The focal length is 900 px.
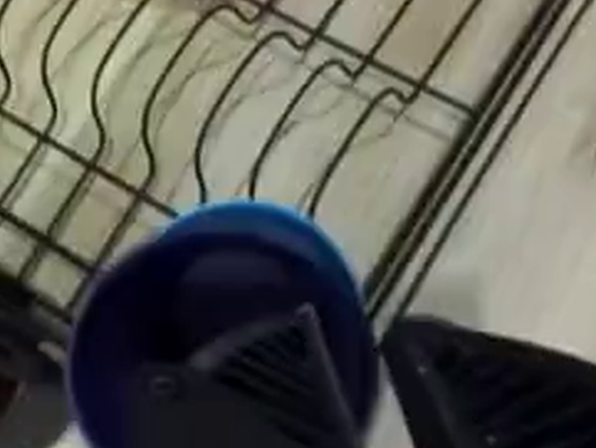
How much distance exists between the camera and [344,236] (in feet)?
1.377

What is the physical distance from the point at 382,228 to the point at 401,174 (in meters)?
0.028

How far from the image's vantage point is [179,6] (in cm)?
45.0

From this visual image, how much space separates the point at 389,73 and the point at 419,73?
17 millimetres

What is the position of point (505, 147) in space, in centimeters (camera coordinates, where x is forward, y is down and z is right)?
(43.6, -3.5, 9.3)

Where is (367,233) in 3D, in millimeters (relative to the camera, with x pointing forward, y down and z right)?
(420, 5, 30)

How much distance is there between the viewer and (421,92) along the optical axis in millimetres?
442

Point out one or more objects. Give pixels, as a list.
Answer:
- blue cup (218, 303)

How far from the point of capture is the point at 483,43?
1.475ft

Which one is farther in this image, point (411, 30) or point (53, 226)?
point (411, 30)

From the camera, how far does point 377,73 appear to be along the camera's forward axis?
1.455 feet

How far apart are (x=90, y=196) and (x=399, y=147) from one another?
0.146m

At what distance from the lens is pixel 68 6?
445 mm

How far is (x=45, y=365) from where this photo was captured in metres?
0.292

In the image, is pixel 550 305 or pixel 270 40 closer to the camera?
pixel 550 305

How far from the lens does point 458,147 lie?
16.85 inches

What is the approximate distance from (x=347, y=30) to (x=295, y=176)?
0.257ft
